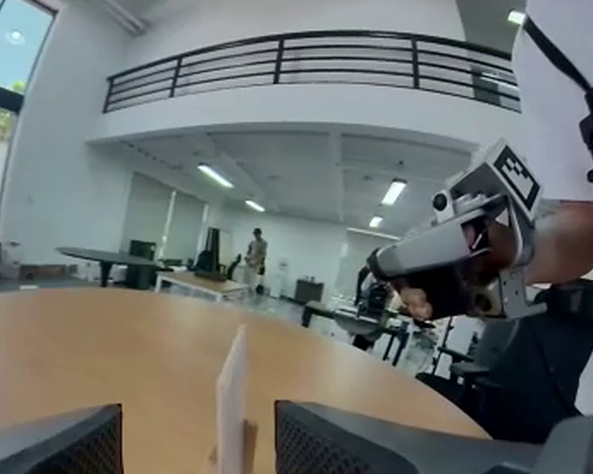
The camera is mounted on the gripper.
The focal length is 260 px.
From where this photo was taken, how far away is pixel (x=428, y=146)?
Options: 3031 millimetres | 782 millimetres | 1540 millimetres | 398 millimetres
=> 3031 millimetres
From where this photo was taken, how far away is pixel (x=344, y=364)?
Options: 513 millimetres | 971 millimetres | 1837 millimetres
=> 513 millimetres
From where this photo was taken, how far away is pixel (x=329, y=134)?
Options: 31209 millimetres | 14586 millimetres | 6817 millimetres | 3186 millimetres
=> 3186 millimetres
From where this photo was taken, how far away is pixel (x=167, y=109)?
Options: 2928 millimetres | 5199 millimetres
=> 2928 millimetres
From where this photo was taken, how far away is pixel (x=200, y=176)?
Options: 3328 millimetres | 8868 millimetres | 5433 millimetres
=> 5433 millimetres
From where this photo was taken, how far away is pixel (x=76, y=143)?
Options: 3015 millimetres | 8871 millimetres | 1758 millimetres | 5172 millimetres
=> 3015 millimetres
